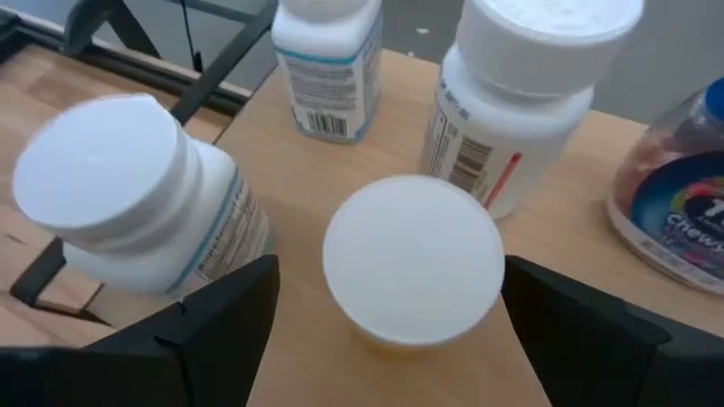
Question: Scanning the photo from top to bottom, do you reach the white cap at (413,259) before the white bottle at (534,50)?
Answer: No

Question: If a scanner moves across this frame left to right, which of the white bottle at (534,50) or the white cap at (413,259) gets scanned earlier?
Answer: The white cap

Question: To push the white bottle at (534,50) away from the white cap at (413,259), which side of the white bottle at (534,50) does my hand go on, left or right, from the camera's view?
Answer: Left

